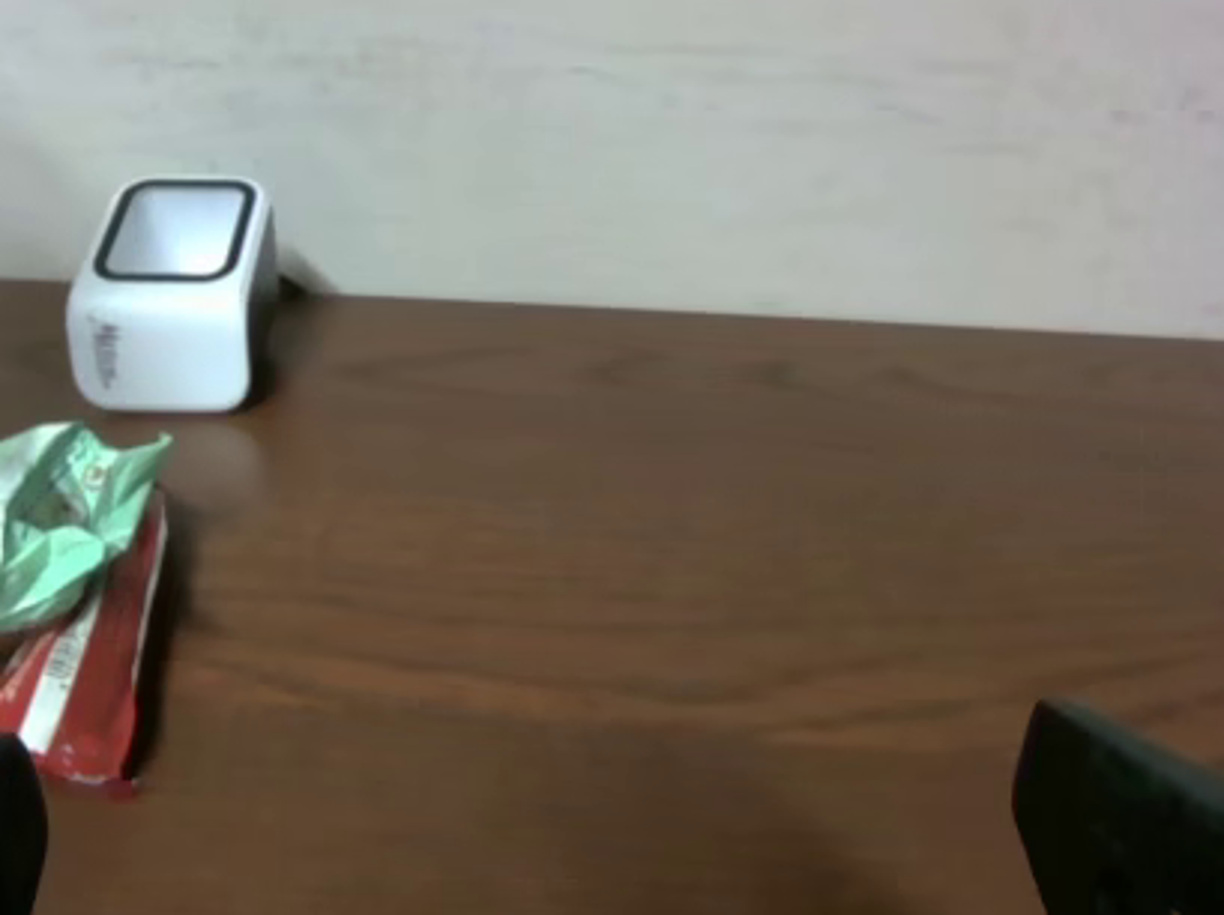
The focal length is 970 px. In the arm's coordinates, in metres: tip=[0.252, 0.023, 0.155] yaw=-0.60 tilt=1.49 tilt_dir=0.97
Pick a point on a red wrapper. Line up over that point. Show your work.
Red wrapper: at (58, 707)
Where the gripper would land: below the image
Offset right in the image ~ -0.132 m
Offset up in the image ~ 0.145 m
Image right, in the arm's axes = (cos(yaw), sin(yaw)) = (cos(-0.60), sin(-0.60)) = (0.825, -0.565)
Image up, in the arm's axes = (-sin(yaw), cos(yaw)) = (0.565, 0.825)
Move = offset right * image right + offset up * image up = -0.132 * (0.825, -0.565) + 0.145 * (0.565, 0.825) = (-0.027, 0.194) m
Goal = tip + move = (0.252, 0.023) + (-0.027, 0.194) = (0.225, 0.217) m
Length of the move = sqrt((-0.027)**2 + 0.194**2) = 0.196 m
Lined up before the move (within 0.02 m)? 0.196 >= 0.02, so no
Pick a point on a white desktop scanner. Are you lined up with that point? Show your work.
White desktop scanner: at (172, 294)
Where the gripper would land: below the image
Offset right in the image ~ -0.162 m
Offset up in the image ~ 0.374 m
Image right, in the arm's axes = (cos(yaw), sin(yaw)) = (cos(-0.60), sin(-0.60)) = (0.825, -0.565)
Image up, in the arm's axes = (-sin(yaw), cos(yaw)) = (0.565, 0.825)
Move = offset right * image right + offset up * image up = -0.162 * (0.825, -0.565) + 0.374 * (0.565, 0.825) = (0.078, 0.400) m
Goal = tip + move = (0.252, 0.023) + (0.078, 0.400) = (0.330, 0.423) m
Length of the move = sqrt(0.078**2 + 0.400**2) = 0.408 m
Lined up (within 0.02 m)? 0.408 >= 0.02, so no
